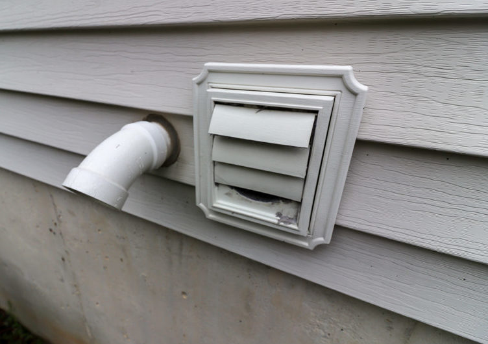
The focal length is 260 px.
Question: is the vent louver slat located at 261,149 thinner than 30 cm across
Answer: yes

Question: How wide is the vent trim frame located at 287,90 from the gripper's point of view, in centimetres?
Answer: I'd say 19.8 cm.

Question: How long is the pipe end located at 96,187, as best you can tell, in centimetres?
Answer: About 6.8 cm.

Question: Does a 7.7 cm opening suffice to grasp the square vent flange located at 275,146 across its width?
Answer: no

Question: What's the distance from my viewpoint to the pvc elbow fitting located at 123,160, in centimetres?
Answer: The camera is 30.3 cm from the pvc elbow fitting located at 123,160.

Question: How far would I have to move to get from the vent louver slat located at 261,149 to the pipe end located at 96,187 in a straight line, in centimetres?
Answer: Close to 18.0 cm.

